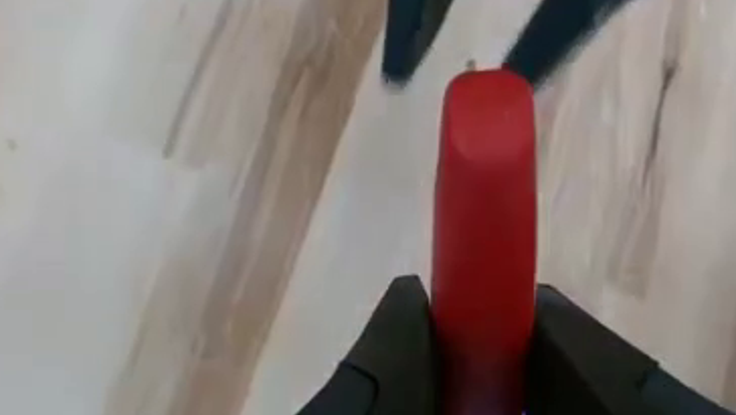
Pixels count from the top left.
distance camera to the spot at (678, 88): 30.8 cm.
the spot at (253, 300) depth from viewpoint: 24.7 cm.
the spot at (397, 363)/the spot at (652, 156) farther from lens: The spot at (652, 156).
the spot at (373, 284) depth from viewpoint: 25.9 cm.
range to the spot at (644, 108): 30.2 cm.
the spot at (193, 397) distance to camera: 23.7 cm.
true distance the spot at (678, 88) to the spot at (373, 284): 18.2 cm.
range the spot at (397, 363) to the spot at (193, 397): 18.2 cm.
